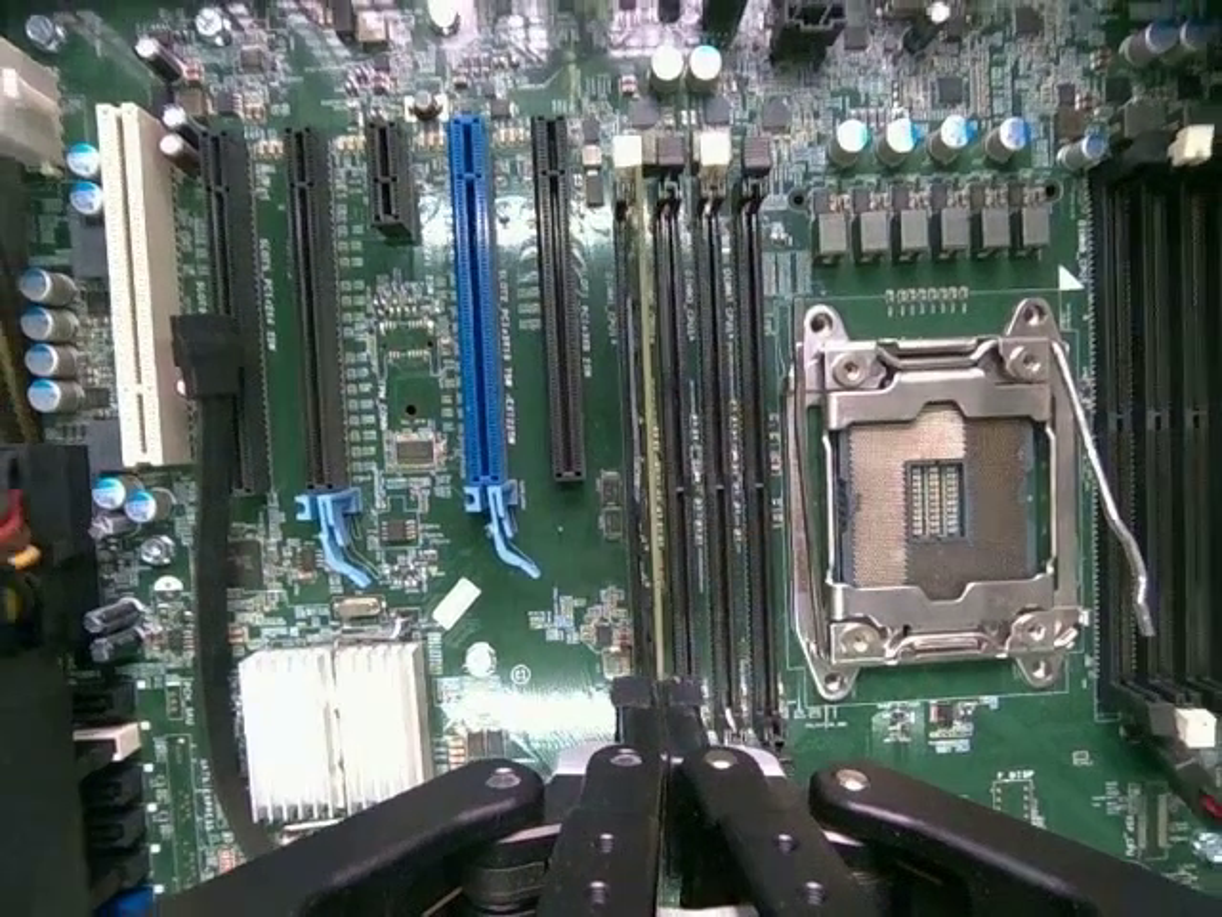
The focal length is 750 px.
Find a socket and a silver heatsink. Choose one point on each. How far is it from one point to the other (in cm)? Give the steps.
Socket: pixel (936, 497), depth ≈ 19.6 cm
Silver heatsink: pixel (335, 726), depth ≈ 18.7 cm
Difference across the image ≈ 16.4 cm
Depth difference = 19.6 − 18.7 = 0.9 cm
Distance = √(difference across the image² + depth difference²) = √(16.4² + 0.9²) = 16.4 cm
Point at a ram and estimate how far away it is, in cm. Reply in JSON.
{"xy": [648, 440], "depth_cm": 19.5}
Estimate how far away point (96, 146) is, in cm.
19.0
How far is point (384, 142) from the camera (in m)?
0.184
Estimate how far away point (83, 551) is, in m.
0.187
